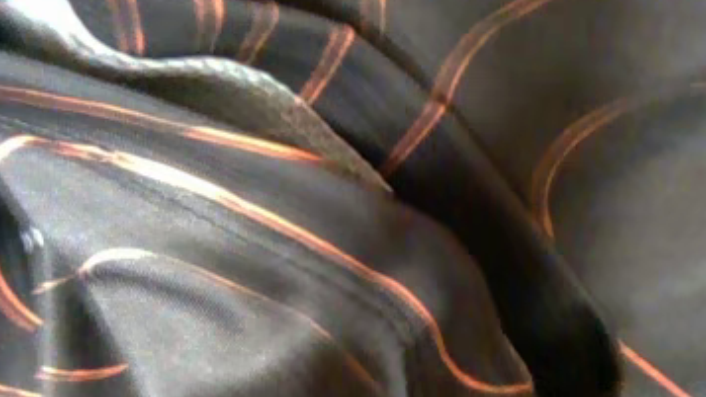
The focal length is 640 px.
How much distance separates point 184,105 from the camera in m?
0.084

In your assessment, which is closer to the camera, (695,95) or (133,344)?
(695,95)

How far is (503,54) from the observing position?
7.8 cm

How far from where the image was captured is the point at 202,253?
0.294ft

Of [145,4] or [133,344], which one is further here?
[133,344]

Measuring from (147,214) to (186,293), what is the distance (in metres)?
0.013

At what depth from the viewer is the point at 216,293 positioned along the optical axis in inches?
3.60

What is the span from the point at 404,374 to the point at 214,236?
32 millimetres

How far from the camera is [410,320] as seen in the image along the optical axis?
8.4 cm

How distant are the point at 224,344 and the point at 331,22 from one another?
48mm

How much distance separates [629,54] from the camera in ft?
0.243

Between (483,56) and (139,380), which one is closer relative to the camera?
(483,56)

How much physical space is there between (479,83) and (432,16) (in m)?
0.010

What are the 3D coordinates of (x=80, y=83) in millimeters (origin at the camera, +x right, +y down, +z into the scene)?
(-34, -14, 83)

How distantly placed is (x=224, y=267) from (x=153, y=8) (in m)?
0.034

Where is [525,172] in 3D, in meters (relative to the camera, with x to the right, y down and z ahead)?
(0.023, -0.003, 0.083)

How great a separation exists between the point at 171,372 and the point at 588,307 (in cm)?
6.3

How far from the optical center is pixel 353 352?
8.8 centimetres

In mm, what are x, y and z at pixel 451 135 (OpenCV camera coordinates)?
(13, -8, 81)

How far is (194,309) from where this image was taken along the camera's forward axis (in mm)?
94

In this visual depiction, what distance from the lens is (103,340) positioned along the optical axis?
10.5cm
